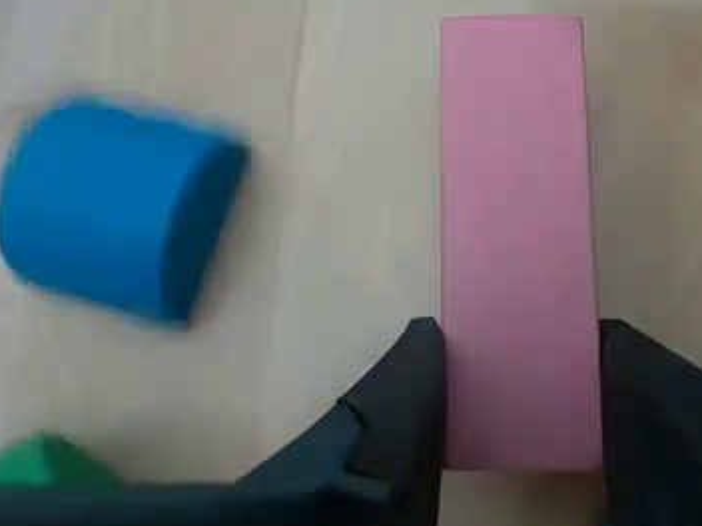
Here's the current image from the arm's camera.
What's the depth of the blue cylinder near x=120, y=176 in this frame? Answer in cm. 10.4 cm.
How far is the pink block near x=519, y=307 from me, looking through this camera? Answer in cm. 9.9 cm.
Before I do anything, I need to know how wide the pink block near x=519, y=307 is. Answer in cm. 2.3 cm.
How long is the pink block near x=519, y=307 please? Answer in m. 0.072 m.
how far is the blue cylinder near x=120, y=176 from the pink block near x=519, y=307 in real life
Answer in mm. 67 mm.
